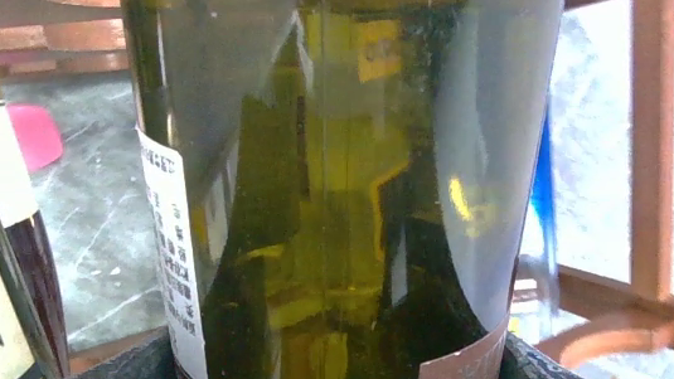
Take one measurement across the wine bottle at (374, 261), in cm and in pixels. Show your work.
Physical size ~ 6.3 cm
Opposite edges: (160, 261), (514, 261)
Size in pixels = 514 - 160 = 354 px
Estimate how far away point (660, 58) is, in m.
0.289
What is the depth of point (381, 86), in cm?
7.2
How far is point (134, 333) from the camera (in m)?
0.428
